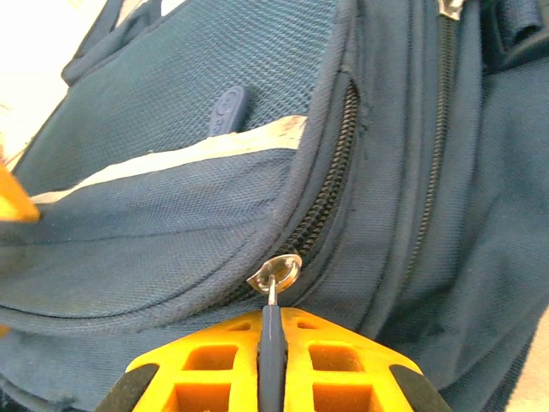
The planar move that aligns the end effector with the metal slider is 0.0 inches right and 0.8 inches up.
